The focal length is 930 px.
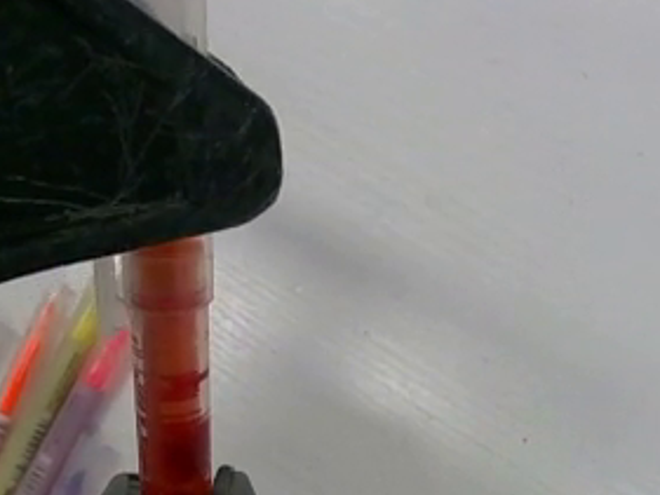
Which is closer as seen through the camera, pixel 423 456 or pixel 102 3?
pixel 102 3

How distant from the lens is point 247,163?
0.10m

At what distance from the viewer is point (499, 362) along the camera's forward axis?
0.31 metres

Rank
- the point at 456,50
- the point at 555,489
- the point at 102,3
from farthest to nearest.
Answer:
1. the point at 456,50
2. the point at 555,489
3. the point at 102,3

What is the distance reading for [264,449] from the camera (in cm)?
30.8

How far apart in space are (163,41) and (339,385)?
8.92 inches

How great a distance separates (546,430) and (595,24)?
13.8 cm

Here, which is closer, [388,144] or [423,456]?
[423,456]

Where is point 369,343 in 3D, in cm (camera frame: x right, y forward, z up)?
(1.3, 31.4, -3.3)

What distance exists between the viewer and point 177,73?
0.10 metres

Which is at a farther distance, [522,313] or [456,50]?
[456,50]

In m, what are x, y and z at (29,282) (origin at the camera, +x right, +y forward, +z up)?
(-0.112, 0.337, -0.013)

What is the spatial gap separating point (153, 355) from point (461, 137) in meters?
0.23

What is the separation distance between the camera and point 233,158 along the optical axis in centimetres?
10.1

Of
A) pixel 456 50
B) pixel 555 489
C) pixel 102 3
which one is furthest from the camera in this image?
pixel 456 50

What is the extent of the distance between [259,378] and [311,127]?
0.09 meters

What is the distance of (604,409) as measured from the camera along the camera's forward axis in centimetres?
29.8

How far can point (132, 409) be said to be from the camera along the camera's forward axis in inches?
12.54

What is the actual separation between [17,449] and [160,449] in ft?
0.71

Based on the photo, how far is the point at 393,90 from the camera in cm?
33.9

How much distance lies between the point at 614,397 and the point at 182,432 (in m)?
0.21

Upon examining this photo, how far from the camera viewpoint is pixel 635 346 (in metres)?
0.30

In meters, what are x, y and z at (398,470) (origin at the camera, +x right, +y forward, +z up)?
(0.022, 0.300, -0.073)
